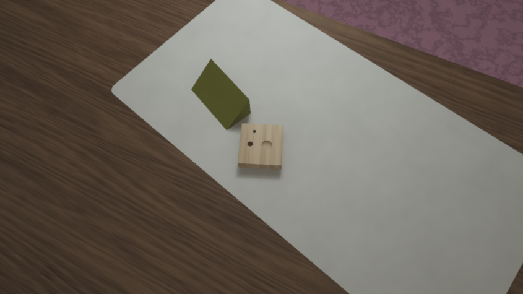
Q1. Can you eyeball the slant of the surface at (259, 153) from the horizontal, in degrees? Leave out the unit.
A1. 0

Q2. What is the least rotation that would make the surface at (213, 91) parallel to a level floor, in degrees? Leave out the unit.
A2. 41

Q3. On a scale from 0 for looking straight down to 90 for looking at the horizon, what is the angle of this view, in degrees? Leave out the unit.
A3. 24

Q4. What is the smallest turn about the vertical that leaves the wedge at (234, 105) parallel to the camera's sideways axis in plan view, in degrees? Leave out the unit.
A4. 51

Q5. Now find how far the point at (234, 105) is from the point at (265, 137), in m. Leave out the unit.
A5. 0.07

